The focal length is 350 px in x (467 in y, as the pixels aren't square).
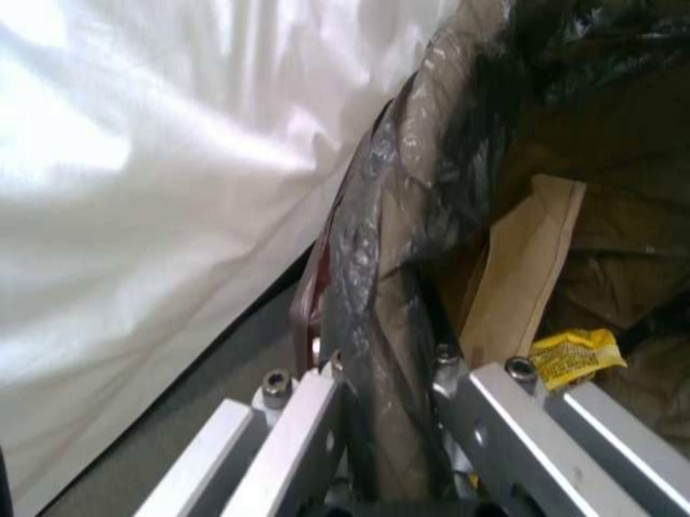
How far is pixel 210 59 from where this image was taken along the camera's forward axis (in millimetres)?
255

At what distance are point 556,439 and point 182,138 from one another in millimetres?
272

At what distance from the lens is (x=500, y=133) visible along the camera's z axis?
124 mm

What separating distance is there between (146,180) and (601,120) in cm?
28.5

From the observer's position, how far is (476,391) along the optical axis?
0.087 m

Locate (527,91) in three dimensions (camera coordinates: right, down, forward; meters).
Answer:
(0.068, -0.048, 0.132)

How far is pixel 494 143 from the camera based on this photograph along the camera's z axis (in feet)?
0.401

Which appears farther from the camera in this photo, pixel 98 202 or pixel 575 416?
pixel 98 202

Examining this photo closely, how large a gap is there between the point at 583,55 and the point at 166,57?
0.241m

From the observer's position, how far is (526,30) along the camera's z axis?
122mm

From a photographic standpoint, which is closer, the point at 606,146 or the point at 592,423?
the point at 592,423

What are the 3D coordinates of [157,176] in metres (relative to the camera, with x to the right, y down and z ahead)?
(-0.142, -0.049, 0.266)

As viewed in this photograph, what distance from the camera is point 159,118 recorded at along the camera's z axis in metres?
0.250

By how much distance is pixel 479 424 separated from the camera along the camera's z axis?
0.087 metres

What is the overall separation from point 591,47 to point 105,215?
29.5cm

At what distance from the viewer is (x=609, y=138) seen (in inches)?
6.69

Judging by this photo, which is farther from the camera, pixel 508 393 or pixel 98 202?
pixel 98 202

